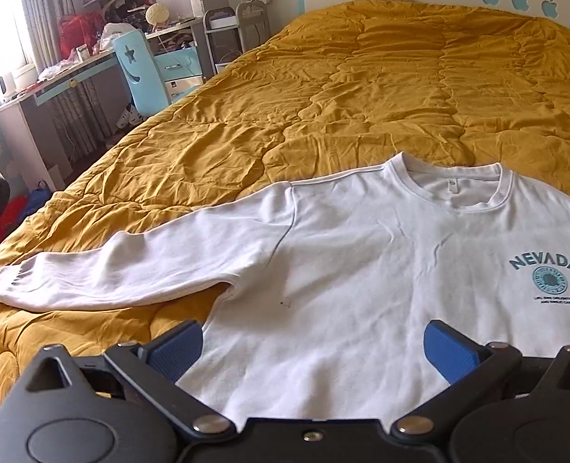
1. If you stretched a string from the blue chair at pixel [139, 71] straight to the mustard-yellow quilt at pixel [404, 84], how long would it be in inches? A rough figure will do.
38
2. The white long-sleeved sweatshirt at pixel [381, 279] and the surface at [304, 251]: distance in inches? A rough figure will do.
4
3. Distance from camera to the blue chair at pixel [139, 71]: does it exceed 20 inches?
yes
4. what is distance of the mustard-yellow quilt at pixel [404, 84] to the camera
[inches] A rough figure will do.
35
5. How far into the scene is the surface at [533, 74], counting from the camera in inches? A rough figure will do.
37
6. How far into the scene is the surface at [329, 122], counting from the camera in inches? A rough figure will do.
27
7. How far does the white long-sleeved sweatshirt at pixel [381, 279] lie from the point of view of this shot in inches? A rough figure will do.
14
